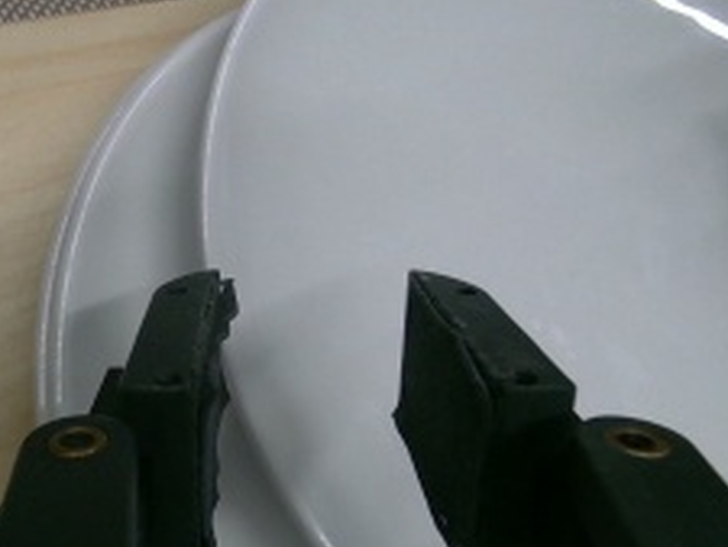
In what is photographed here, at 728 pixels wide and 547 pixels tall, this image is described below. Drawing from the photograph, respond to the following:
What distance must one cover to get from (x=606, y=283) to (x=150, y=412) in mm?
138

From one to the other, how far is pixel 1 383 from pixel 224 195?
53mm

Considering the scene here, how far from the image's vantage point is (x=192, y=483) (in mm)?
73

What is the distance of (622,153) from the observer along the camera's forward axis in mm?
195

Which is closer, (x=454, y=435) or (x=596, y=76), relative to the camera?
(x=454, y=435)

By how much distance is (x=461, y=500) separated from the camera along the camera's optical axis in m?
0.082

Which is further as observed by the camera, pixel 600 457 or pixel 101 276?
pixel 101 276

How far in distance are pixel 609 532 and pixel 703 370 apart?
0.443 feet

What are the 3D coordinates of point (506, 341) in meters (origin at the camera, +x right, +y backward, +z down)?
(0.016, -0.083, 0.008)

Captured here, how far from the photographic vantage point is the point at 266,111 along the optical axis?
0.137 meters

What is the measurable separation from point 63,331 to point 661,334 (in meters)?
0.145

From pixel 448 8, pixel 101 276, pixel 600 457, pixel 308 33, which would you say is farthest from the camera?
pixel 448 8

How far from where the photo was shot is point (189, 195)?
4.68 inches

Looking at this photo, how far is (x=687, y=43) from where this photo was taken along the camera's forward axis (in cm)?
20.4

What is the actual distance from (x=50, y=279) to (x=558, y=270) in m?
0.120

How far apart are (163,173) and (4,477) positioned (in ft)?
0.197

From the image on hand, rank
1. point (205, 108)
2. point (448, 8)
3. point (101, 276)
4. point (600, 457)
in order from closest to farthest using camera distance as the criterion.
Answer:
point (600, 457) < point (101, 276) < point (205, 108) < point (448, 8)

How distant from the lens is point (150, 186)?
0.117 meters

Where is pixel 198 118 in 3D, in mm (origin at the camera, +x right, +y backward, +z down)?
(-31, -130, -29)

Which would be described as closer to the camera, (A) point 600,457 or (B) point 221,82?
(A) point 600,457

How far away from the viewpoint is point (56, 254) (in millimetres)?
107

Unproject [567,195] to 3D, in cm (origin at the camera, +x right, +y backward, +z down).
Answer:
(5.0, -18.6, -1.9)

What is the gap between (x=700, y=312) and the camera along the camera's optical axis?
0.191 meters
